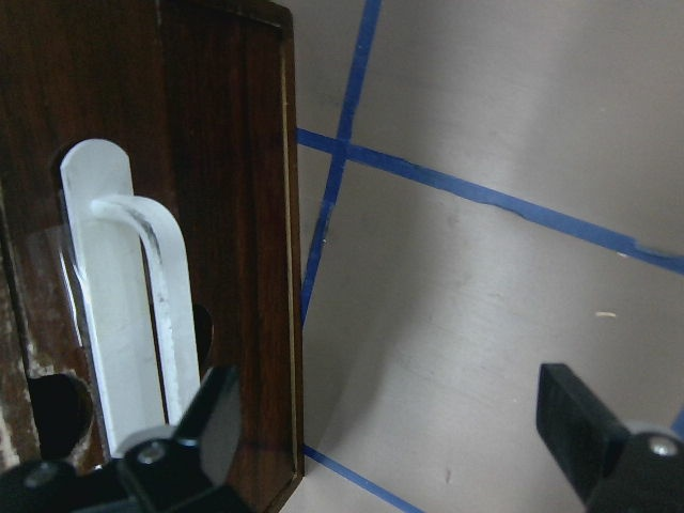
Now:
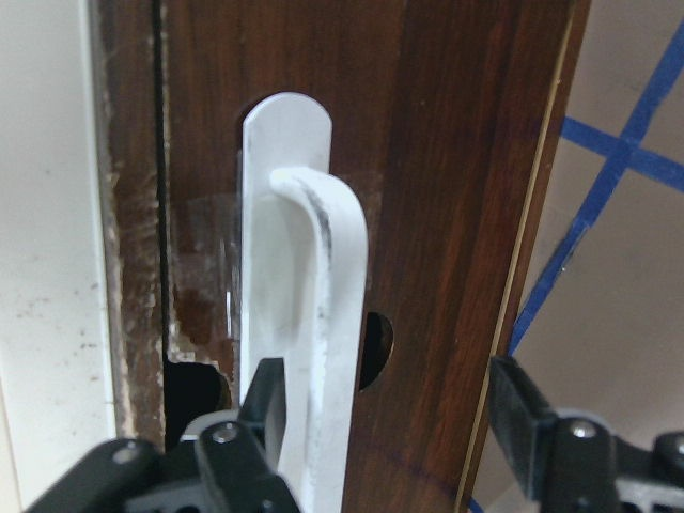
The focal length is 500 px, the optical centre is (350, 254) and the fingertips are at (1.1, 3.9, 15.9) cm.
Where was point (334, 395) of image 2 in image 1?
[184, 360]
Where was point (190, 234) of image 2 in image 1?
[32, 264]
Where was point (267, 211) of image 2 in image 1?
[93, 233]
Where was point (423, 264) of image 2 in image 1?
[222, 258]
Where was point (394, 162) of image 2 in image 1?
[181, 181]
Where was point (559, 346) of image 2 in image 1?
[336, 299]
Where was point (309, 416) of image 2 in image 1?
[166, 384]
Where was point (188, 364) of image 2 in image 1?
[48, 377]
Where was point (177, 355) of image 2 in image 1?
[38, 370]
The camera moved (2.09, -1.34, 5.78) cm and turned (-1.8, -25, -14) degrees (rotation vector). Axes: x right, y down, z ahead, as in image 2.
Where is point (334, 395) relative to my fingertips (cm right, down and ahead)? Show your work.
Match in image 1: (184, 360)
Lens distortion: small
With the camera's turn undone = (184, 360) rotated by (1.8, 25, 14) degrees = (389, 324)
Shift in y = 324 - 395 = -71 px
Pixels from centre = 324 - 254 = 70 px
Depth = (focal length * move down - pixels from centre * move ahead) / shift = (500 * (-1.34) - 70 * 5.78) / (-71) = (-670 - 404.6) / (-71) = -1074.6 / (-71) = 15.1 cm
Right of the camera = (x - centre x) * depth / focal length = (334 - 350) * 15.1 / 500 = -0.5 cm
Down from the camera = (y - centre y) * depth / focal length = (395 - 254) * 15.1 / 500 = 4.3 cm
From the fingertips = (right, down, depth) - fingertips = (-0.5, 4.3, 15.1) - (1.1, 3.9, 15.9) = (-1.6, 0.4, -0.8) cm
Between the fingers? yes
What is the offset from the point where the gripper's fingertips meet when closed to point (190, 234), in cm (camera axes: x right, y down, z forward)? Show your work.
Match in image 1: (32, 264)
Lens distortion: small
With the camera's turn undone = (32, 264) rotated by (1.8, 25, 14) degrees = (290, 206)
Shift in x = 290 - 190 = 100 px
Pixels from centre = 290 - 350 = -60 px
Depth = (focal length * move right - pixels from centre * move ahead) / shift = (500 * 2.09 - (-60) * 5.78) / 100 = (1045 - (-346.8)) / 100 = 1391.8 / 100 = 13.9 cm
Right of the camera = (x - centre x) * depth / focal length = (190 - 350) * 13.9 / 500 = -4.4 cm
Down from the camera = (y - centre y) * depth / focal length = (234 - 254) * 13.9 / 500 = -0.6 cm
From the fingertips = (right, down, depth) - fingertips = (-4.4, -0.6, 13.9) - (1.1, 3.9, 15.9) = (-5.5, -4.5, -2.0) cm
Between the fingers? no
